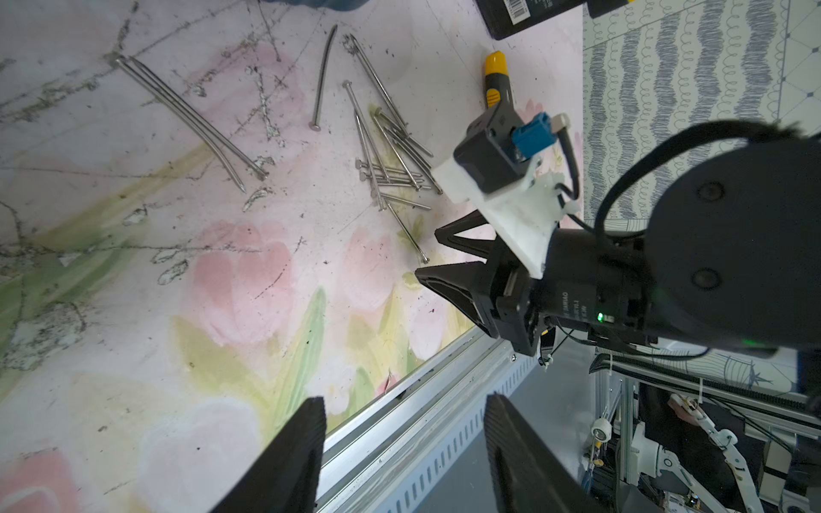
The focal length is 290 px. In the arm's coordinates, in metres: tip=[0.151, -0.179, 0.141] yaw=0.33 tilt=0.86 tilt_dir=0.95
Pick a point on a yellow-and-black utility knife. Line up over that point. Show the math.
Yellow-and-black utility knife: at (494, 79)
Going straight down, the gripper lands at: (271, 331)
Offset right in the image ≈ 0.234 m
Offset up in the image ≈ 0.226 m
Image right, in the arm's axes = (cos(yaw), sin(yaw)) = (cos(0.33), sin(0.33)) = (0.946, 0.324)
Image up, in the arm's axes = (-sin(yaw), cos(yaw)) = (-0.324, 0.946)
Move = offset right · image right + offset up · image up = 0.234 · (0.946, 0.324) + 0.226 · (-0.324, 0.946) = (0.148, 0.290) m
Target = tip + move = (0.151, -0.179) + (0.148, 0.290) = (0.299, 0.111) m
Length of the move = √(0.148² + 0.290²) = 0.326 m
Lined up before moving (within 0.02 m)? 0.326 ≥ 0.02, so no
